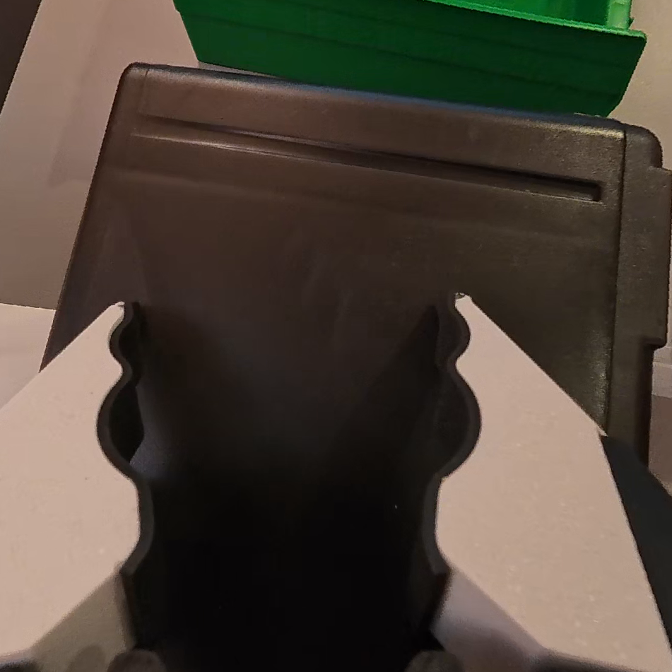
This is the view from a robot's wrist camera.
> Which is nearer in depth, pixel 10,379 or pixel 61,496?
pixel 61,496
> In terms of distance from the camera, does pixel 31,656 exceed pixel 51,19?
no
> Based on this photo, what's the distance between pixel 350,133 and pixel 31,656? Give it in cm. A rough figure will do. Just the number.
15
